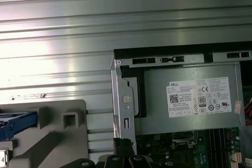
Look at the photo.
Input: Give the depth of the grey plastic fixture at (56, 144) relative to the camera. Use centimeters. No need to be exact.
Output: That's 36 cm.
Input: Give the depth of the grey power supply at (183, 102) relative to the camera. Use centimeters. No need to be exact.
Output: That's 22 cm.
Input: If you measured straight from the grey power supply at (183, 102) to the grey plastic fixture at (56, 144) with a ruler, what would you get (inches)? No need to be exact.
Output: I'd say 10 in.
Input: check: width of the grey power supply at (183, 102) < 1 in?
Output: no
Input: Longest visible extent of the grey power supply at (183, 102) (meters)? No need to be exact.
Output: Best guess, 0.12 m.
